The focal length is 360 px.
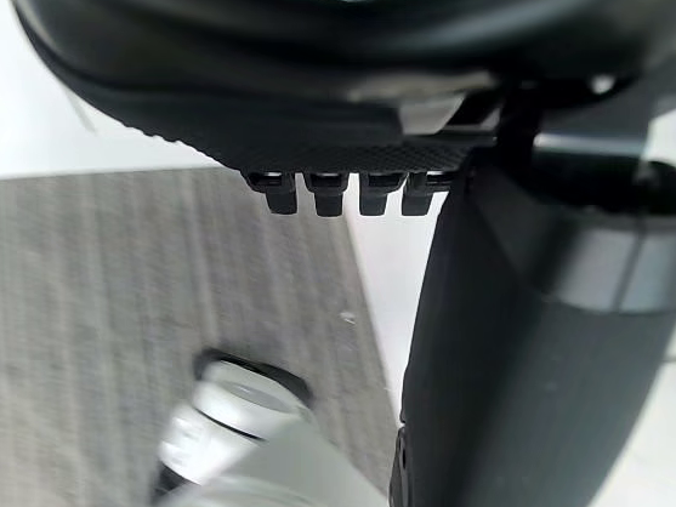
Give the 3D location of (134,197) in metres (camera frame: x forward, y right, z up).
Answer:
(0.668, -0.365, 0.100)

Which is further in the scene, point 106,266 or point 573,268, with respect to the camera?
point 106,266

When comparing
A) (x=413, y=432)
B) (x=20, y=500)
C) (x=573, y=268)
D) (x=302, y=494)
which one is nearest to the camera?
(x=573, y=268)

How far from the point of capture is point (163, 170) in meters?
0.693

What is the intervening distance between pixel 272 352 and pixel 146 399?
210mm

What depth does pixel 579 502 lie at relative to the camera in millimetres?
60

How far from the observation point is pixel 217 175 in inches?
28.08

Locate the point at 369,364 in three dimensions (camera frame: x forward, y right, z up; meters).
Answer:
(0.655, 0.059, -0.205)

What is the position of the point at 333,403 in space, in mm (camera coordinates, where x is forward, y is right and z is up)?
(618, -8, -263)

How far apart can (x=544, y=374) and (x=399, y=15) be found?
0.049 m

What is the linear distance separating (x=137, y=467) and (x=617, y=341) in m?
0.677

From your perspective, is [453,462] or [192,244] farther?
[192,244]

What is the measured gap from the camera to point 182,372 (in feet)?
1.954

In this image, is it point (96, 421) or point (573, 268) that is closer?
point (573, 268)

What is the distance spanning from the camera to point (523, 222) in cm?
4.6

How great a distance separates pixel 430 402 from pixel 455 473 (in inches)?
0.51

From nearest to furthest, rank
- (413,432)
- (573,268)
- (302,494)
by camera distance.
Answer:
(573,268) < (413,432) < (302,494)

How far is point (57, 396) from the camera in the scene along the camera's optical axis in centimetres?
55.2

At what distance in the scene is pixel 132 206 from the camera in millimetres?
662

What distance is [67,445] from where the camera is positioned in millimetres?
532

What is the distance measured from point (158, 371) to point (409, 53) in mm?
660

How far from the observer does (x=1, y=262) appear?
595mm

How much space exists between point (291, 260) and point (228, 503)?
1.928 ft
